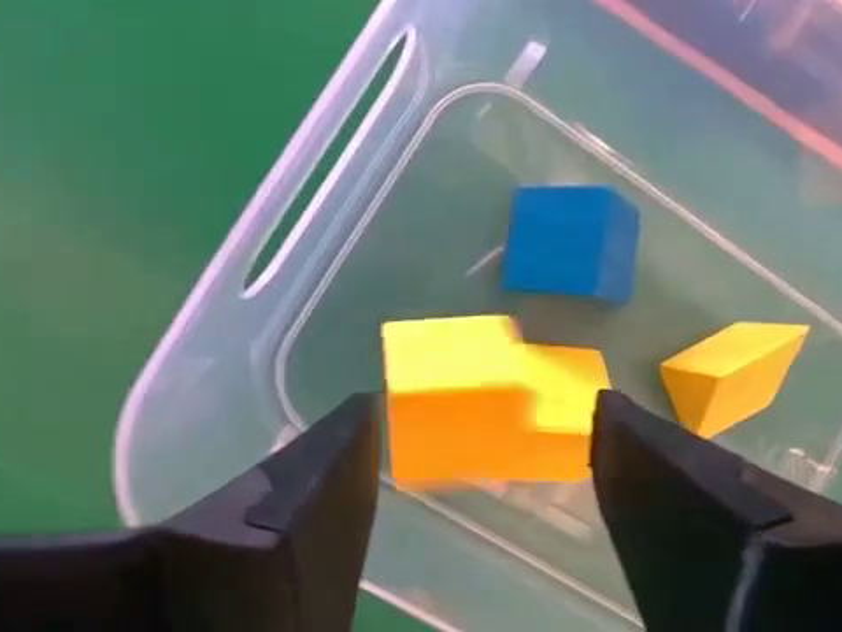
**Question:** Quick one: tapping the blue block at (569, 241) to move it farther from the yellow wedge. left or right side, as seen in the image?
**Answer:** right

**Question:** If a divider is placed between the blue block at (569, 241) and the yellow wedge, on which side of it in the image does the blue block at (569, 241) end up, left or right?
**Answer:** left

